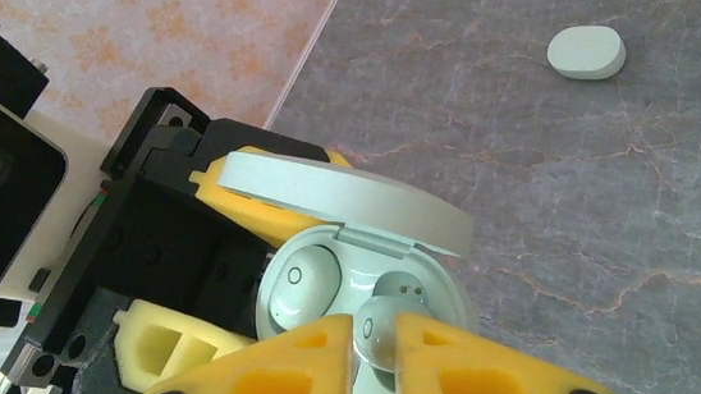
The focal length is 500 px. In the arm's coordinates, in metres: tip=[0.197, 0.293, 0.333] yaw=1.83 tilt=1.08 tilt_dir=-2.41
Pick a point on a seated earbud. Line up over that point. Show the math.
Seated earbud: pixel (301, 282)
Where the gripper would land: (699, 370)
Error right in the picture ≈ -0.029 m
Error up in the picture ≈ 0.014 m
Picture right, in the arm's axes = (cos(yaw), sin(yaw)) = (cos(1.83), sin(1.83)) = (-0.256, 0.967)
Picture up, in the arm's axes = (-sin(yaw), cos(yaw)) = (-0.967, -0.256)
Move = error right · picture right + error up · picture up = -0.029 · (-0.256, 0.967) + 0.014 · (-0.967, -0.256) = (-0.006, -0.032) m
Target = tip + move = (0.197, 0.293) + (-0.006, -0.032) = (0.191, 0.261) m
Distance to move = √((-0.006)² + (-0.032)²) = 0.033 m
Lined up to begin with (within 0.02 m)? 0.033 ≥ 0.02, so no
